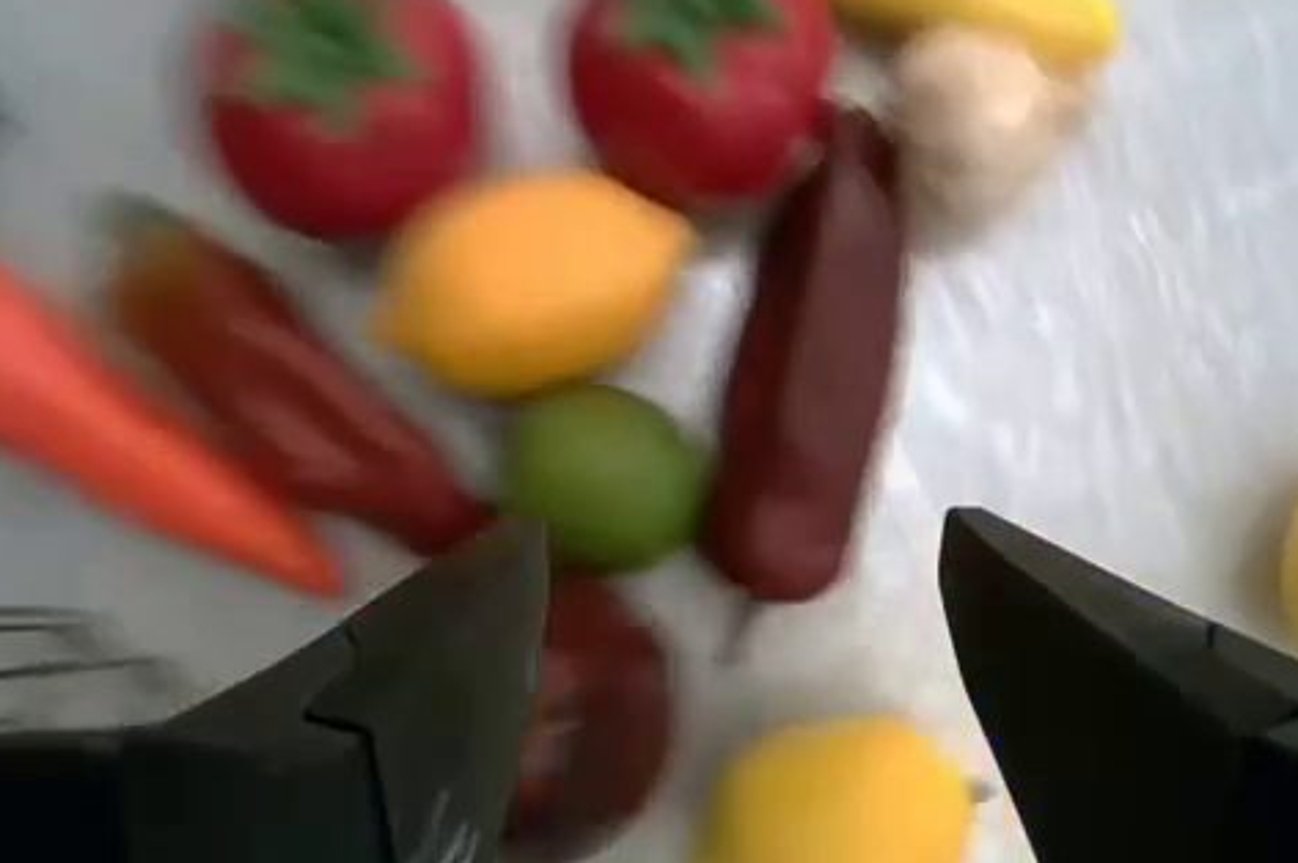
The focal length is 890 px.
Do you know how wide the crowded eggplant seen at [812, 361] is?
About 39 mm across.
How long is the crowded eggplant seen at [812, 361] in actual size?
I'd put the crowded eggplant seen at [812, 361] at 124 mm.
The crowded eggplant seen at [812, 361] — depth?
Looks like 214 mm.
